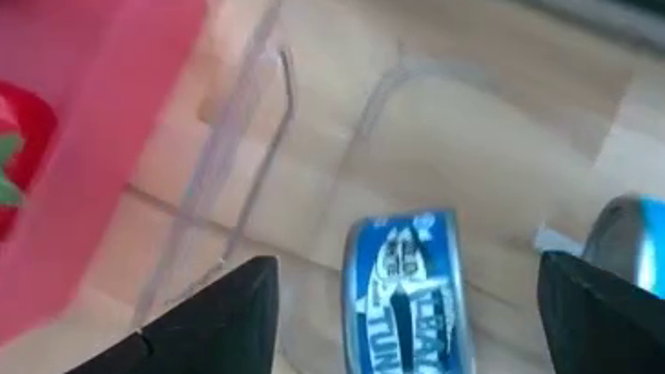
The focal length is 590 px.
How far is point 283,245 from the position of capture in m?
0.26

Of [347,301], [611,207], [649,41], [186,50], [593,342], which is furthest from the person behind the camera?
[186,50]

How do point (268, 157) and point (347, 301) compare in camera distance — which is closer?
point (347, 301)

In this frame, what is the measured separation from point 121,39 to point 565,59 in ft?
0.56

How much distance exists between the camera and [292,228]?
10.03 inches

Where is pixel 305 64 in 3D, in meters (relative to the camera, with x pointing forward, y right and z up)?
(0.256, -0.011, 0.052)

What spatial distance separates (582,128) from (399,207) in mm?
80

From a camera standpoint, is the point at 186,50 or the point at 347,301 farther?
the point at 186,50

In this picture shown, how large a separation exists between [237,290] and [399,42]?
0.18m

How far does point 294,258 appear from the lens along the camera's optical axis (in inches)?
10.01

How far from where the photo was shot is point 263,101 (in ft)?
0.85

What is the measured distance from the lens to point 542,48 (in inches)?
9.33

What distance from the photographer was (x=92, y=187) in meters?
0.24

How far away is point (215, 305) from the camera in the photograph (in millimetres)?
84

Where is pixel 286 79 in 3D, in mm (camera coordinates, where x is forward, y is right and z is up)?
(258, -19, 46)

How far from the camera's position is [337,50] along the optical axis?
254 mm

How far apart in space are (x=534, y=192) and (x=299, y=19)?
123 millimetres

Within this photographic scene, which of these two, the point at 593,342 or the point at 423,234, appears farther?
the point at 423,234

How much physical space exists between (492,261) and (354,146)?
7.4cm

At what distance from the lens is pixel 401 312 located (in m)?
0.16

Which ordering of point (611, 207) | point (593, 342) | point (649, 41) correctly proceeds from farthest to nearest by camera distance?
point (649, 41) → point (611, 207) → point (593, 342)

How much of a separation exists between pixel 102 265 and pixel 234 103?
0.306 feet

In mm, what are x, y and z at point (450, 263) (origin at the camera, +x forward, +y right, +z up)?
(171, 35, -22)
